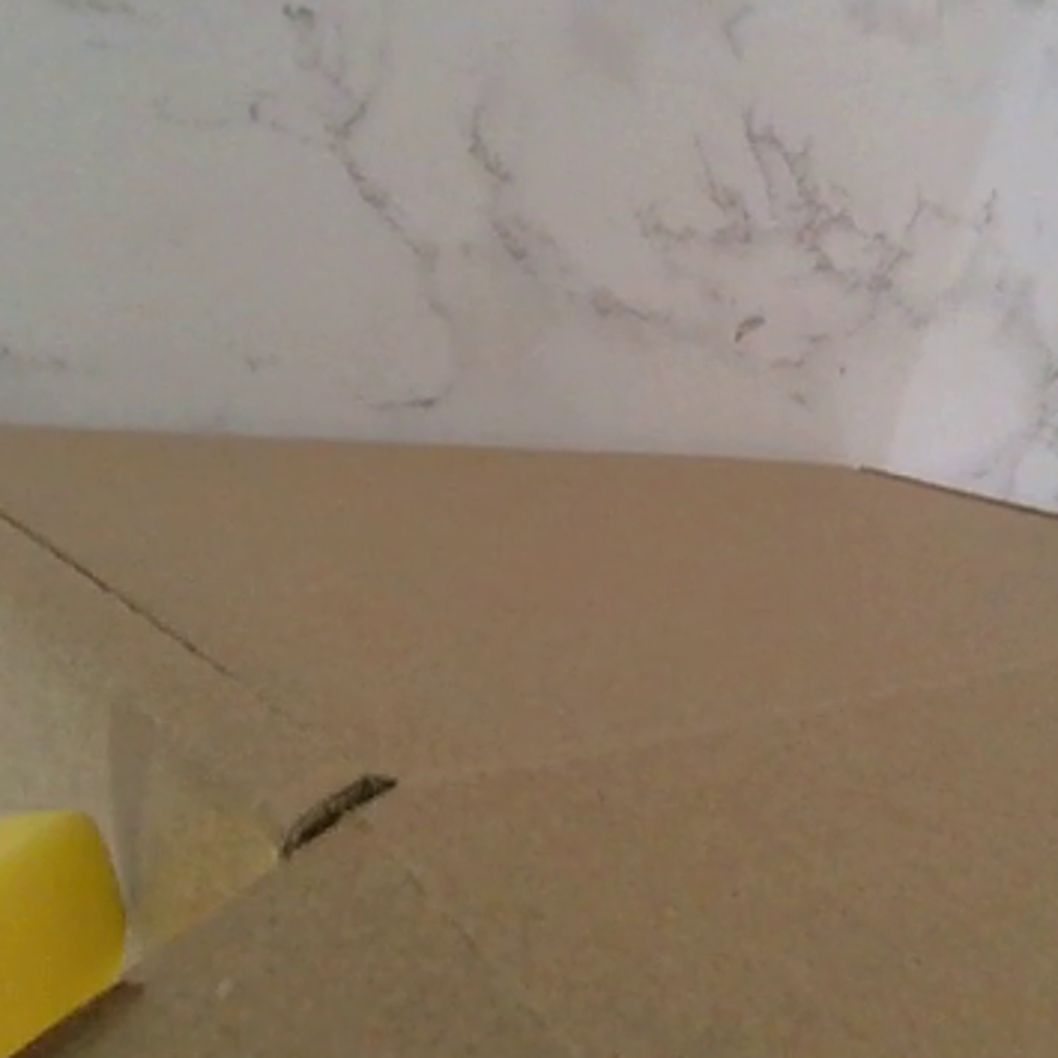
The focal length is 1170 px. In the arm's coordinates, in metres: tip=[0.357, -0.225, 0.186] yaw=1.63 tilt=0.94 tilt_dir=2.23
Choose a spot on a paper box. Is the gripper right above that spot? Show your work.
Paper box: at (727, 793)
Going straight down, the gripper lands at: (704, 882)
Gap right in the image ≈ 0.013 m
Gap up in the image ≈ 0.002 m
Image right, in the arm's axes = (cos(yaw), sin(yaw)) = (cos(1.63), sin(1.63)) = (-0.059, 0.998)
Image up, in the arm's axes = (-sin(yaw), cos(yaw)) = (-0.998, -0.059)
Move = gap right × image right + gap up × image up = 0.013 × (-0.059, 0.998) + 0.002 × (-0.998, -0.059) = (-0.003, 0.013) m
New position = tip + move = (0.357, -0.225) + (-0.003, 0.013) = (0.354, -0.212) m
Length of the move = √((-0.003)² + 0.013²) = 0.013 m
Lined up (within 0.02 m)? 0.013 < 0.02, so yes
